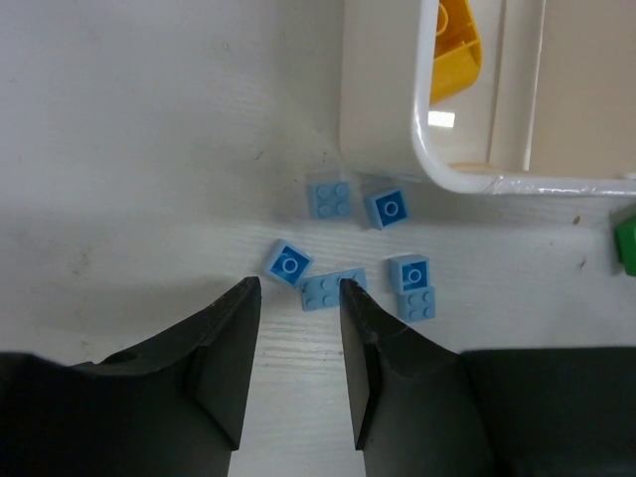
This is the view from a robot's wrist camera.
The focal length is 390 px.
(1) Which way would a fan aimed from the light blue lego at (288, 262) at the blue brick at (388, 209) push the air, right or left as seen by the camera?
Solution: right
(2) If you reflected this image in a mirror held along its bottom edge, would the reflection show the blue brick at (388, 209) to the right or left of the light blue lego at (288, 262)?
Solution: right
